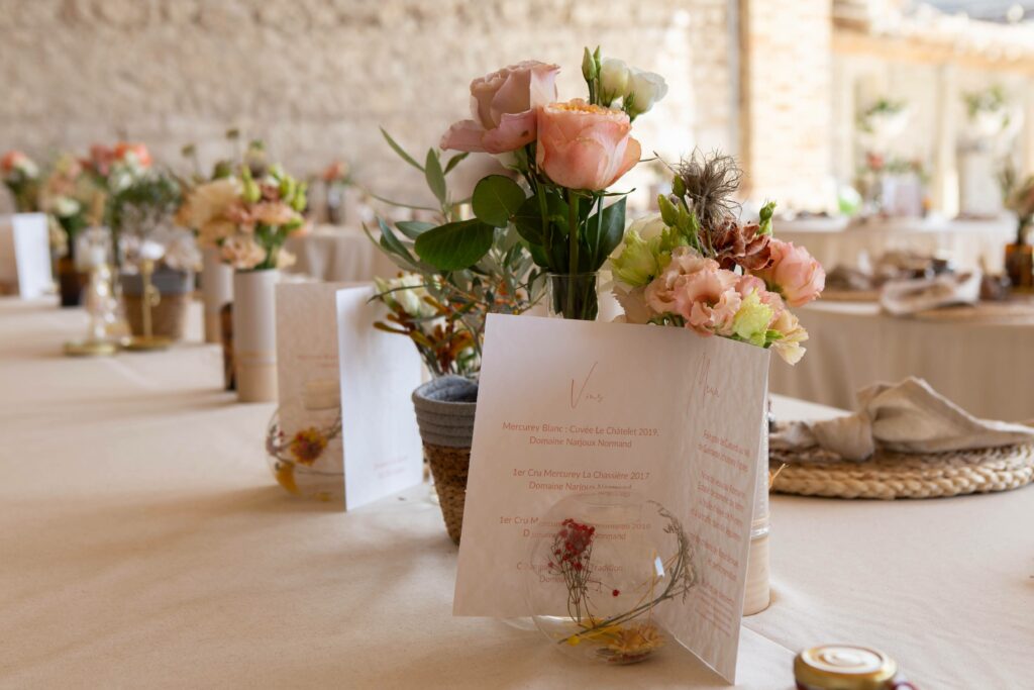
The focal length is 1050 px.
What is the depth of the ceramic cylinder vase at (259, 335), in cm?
177.3
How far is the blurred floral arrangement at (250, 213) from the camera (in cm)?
179.0
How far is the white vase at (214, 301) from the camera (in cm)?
264.6
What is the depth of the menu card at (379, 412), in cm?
120.6
